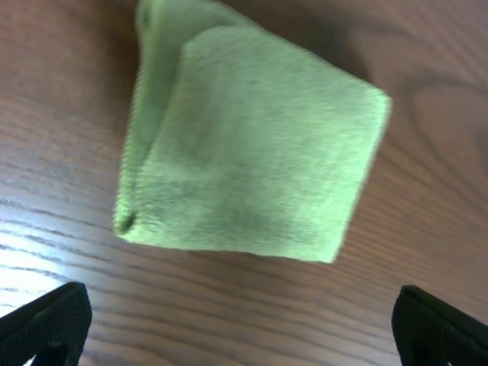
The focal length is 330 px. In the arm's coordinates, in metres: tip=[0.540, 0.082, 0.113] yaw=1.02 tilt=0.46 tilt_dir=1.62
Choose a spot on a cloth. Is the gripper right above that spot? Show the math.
Cloth: at (257, 123)
Going straight down, the gripper lands at: (176, 219)
Offset right in the picture ≈ 0.045 m
Offset up in the picture ≈ 0.047 m
Picture right, in the arm's axes = (cos(yaw), sin(yaw)) = (cos(1.02), sin(1.02)) = (0.523, 0.852)
Picture up, in the arm's axes = (-sin(yaw), cos(yaw)) = (-0.852, 0.523)
Move = offset right × picture right + offset up × picture up = 0.045 × (0.523, 0.852) + 0.047 × (-0.852, 0.523) = (-0.017, 0.063) m
Target = tip + move = (0.540, 0.082) + (-0.017, 0.063) = (0.523, 0.145) m
Length of the move = √((-0.017)² + 0.063²) = 0.065 m
Lined up (within 0.02 m)? 0.065 ≥ 0.02, so no
